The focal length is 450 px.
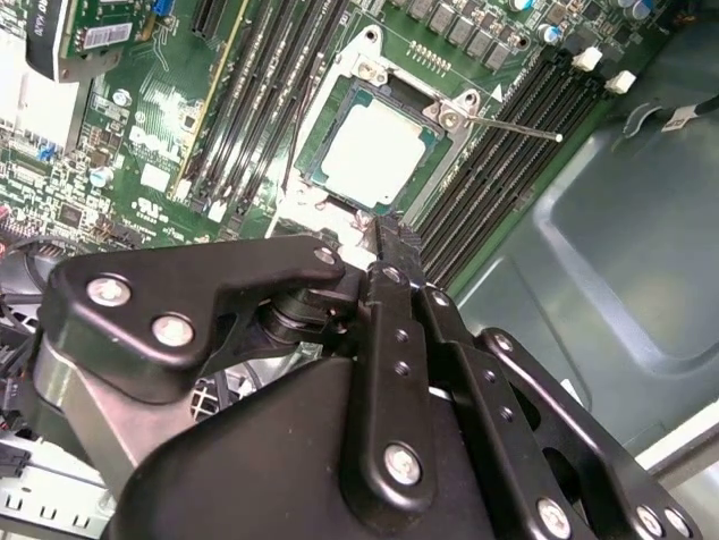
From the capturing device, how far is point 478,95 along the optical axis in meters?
0.21

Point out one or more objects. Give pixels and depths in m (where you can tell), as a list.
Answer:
- thin wire locking lever (517, 128)
- cpu (377, 151): 0.222 m

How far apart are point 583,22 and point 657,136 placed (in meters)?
0.06

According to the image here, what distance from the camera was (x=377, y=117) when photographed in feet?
0.70

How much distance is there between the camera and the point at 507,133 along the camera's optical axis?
225 millimetres

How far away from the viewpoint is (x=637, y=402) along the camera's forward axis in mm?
146

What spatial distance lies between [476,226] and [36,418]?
0.22 m

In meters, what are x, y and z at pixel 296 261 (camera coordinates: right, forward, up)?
(-0.015, 0.108, 0.002)

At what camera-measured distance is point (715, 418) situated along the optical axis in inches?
4.65

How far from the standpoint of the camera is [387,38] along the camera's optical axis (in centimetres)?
20.3

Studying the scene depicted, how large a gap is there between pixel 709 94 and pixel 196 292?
0.20 metres

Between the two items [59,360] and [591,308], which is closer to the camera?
[59,360]

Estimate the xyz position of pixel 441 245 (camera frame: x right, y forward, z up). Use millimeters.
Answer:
(47, 257, 14)

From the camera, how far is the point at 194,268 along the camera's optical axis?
8.7 cm

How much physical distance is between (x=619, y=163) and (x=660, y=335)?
92mm

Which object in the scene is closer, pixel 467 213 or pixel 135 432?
pixel 135 432

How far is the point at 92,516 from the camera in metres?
0.26

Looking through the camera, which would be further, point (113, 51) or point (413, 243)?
point (113, 51)
